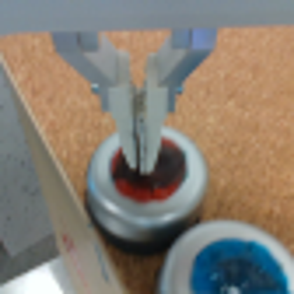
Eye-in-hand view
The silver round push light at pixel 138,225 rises 1.7 in from the table.
